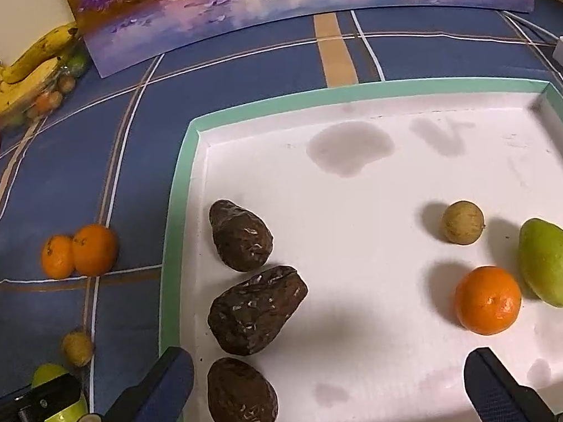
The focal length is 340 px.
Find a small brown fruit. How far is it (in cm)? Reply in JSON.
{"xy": [463, 222], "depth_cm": 17.5}
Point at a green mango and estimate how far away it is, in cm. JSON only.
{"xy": [552, 261], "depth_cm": 14.9}
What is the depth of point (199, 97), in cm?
27.6
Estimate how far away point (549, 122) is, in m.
0.220
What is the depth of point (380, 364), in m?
0.172
